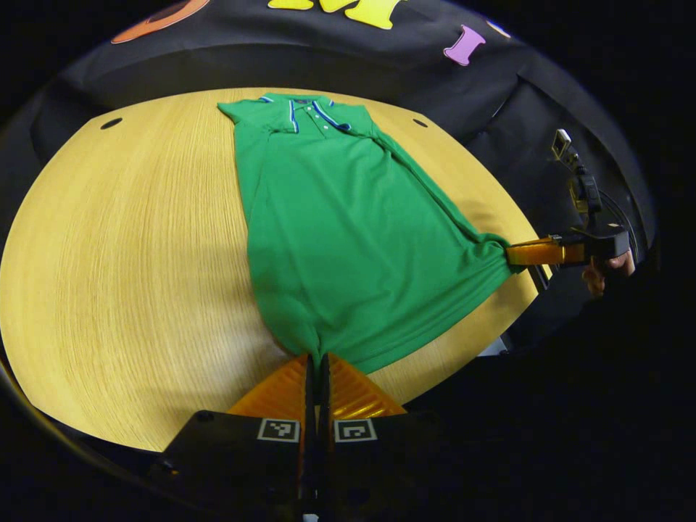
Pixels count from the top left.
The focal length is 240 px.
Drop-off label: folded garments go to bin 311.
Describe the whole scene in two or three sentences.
A green polo shirt lies on a light wooden table, with its collar pointing away from the camera. Two grippers with orange fingers hold the lower part of the shirt, one at the bottom of the view and one on the right. Behind the table is a black covering with colourful letter shapes on it.

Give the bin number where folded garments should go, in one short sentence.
Folded garments should go to bin 311.

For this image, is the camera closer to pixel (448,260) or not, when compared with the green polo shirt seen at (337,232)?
no

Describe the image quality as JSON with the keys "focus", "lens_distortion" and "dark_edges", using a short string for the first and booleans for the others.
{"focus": "mostly sharp", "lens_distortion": true, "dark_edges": true}

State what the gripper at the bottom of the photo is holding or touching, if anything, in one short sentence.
The gripper is pinching the bottom hem of a green polo shirt.

